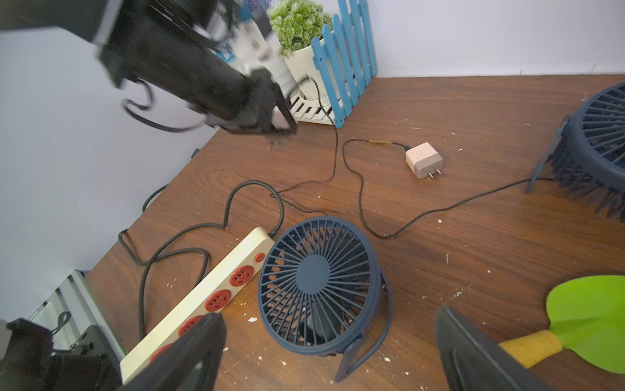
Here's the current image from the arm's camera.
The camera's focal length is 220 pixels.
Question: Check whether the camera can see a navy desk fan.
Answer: Yes.

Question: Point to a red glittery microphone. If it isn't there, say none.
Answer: none

